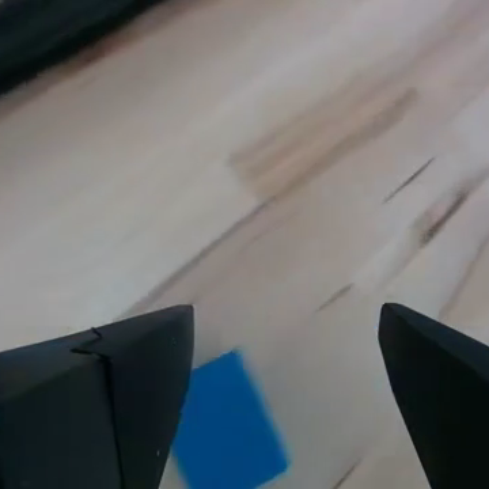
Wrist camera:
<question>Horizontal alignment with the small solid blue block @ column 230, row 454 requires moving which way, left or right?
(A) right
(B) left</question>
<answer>B</answer>
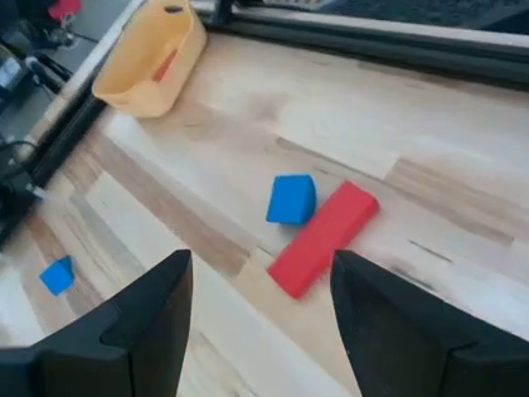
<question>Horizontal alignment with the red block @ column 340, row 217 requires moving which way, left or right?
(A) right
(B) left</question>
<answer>A</answer>
